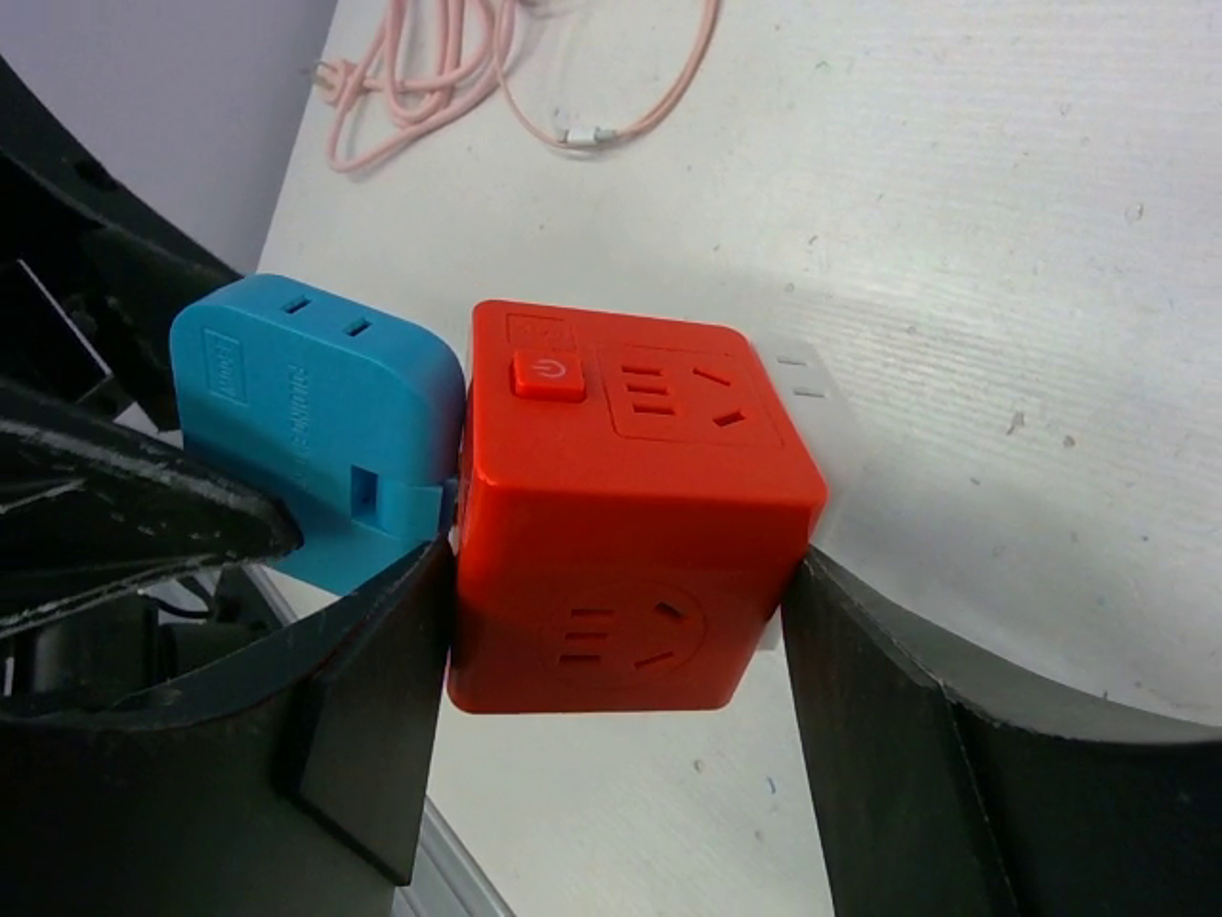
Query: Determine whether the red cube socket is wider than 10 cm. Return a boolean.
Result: False
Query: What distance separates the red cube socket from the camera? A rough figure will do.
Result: 12 cm
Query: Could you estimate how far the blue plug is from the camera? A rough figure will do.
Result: 14 cm
